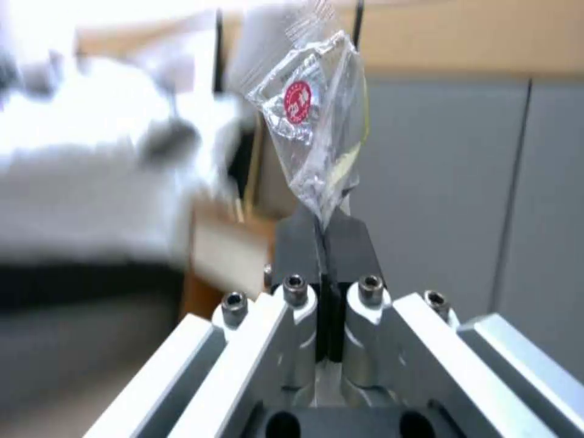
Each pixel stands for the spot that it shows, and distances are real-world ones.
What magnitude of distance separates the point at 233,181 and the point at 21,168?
70.0 cm

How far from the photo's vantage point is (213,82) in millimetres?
1312

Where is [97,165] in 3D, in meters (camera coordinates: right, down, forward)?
(-0.482, -0.099, 0.730)

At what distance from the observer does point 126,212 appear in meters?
0.825

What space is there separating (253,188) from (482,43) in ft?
2.673

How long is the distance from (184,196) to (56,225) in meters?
0.358

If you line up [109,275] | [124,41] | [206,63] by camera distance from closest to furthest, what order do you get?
[109,275] < [206,63] < [124,41]

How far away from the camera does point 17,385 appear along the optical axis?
0.678m

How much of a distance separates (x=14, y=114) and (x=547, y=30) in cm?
131.8

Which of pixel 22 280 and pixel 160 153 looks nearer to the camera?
pixel 22 280

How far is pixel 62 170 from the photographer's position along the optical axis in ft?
2.184

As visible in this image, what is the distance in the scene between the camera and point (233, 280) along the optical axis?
894 millimetres

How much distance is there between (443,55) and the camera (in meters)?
0.933

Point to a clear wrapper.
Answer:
(316, 121)

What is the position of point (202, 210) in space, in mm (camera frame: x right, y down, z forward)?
(-303, -22, 1002)

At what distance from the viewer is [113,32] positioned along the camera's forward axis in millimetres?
1799

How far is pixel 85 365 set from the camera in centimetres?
82.4

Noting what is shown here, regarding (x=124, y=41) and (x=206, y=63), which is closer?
(x=206, y=63)
